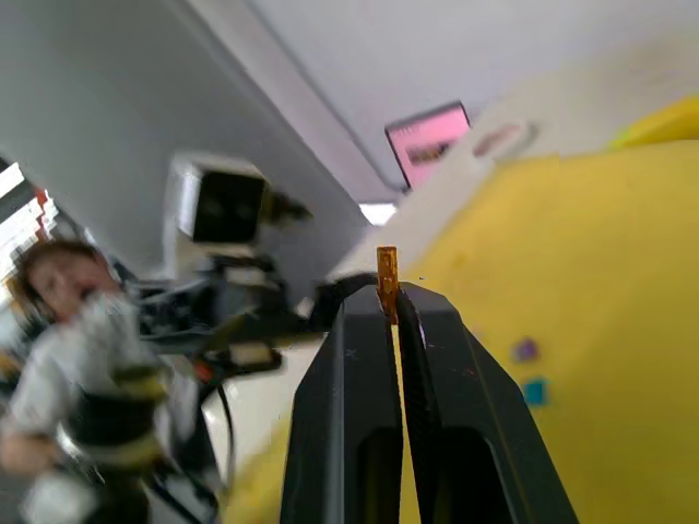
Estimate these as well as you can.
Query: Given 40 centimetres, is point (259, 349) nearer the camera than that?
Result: yes
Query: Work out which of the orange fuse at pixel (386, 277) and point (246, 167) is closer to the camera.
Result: the orange fuse at pixel (386, 277)
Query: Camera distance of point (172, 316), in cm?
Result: 20.1 centimetres
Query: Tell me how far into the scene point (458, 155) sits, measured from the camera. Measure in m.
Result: 0.729 metres
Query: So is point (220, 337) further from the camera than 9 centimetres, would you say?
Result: yes
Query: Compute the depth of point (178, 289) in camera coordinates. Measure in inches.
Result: 8.1 inches
